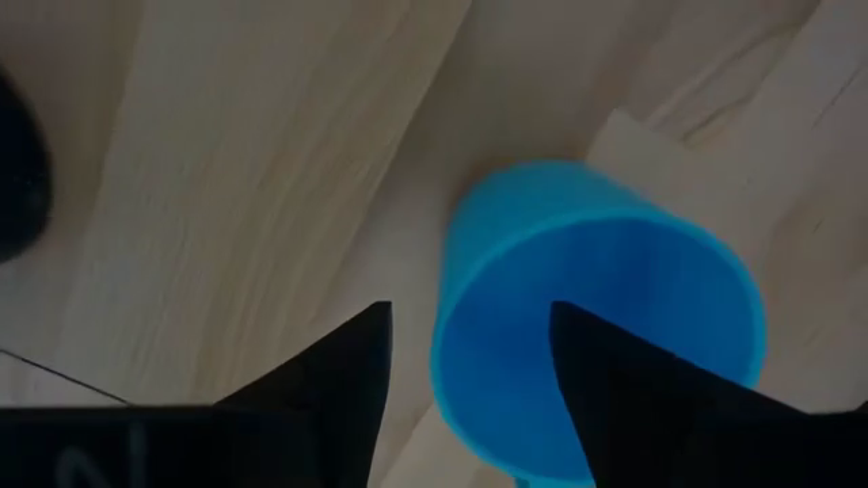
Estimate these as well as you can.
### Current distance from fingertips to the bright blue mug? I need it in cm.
3.0 cm, roughly.

